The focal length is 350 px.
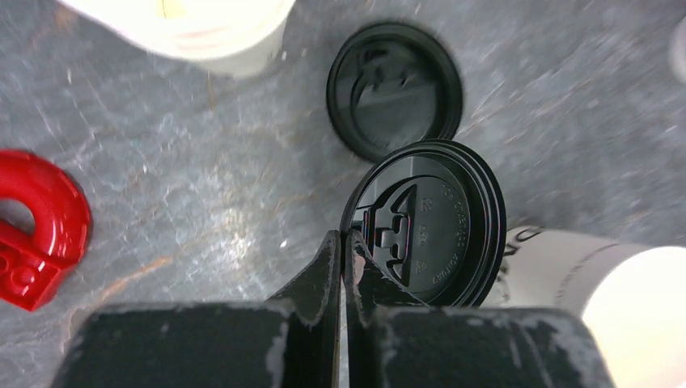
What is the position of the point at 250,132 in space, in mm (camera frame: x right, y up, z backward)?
(-68, 43, -243)

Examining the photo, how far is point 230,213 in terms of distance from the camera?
0.813 feet

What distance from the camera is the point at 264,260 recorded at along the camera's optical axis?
0.255 m

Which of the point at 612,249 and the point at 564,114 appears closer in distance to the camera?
the point at 612,249

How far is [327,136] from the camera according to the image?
251 mm

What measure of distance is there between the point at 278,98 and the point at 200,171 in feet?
0.244

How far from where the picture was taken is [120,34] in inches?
8.78

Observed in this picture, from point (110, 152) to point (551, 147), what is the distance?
32.5cm

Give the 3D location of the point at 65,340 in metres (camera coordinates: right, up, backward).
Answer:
(-0.197, -0.102, -0.241)

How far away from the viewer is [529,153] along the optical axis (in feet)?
0.909

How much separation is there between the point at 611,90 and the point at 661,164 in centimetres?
8.2

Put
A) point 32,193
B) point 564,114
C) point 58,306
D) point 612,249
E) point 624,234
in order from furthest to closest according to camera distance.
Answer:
1. point 624,234
2. point 564,114
3. point 58,306
4. point 32,193
5. point 612,249

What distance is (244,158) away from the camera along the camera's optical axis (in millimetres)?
245

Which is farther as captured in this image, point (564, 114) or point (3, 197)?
point (564, 114)

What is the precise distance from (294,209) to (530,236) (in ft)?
0.567

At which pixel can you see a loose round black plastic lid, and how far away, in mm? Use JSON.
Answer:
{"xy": [432, 235], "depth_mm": 172}

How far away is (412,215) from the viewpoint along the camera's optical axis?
16.6cm

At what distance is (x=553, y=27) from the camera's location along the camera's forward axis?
267mm
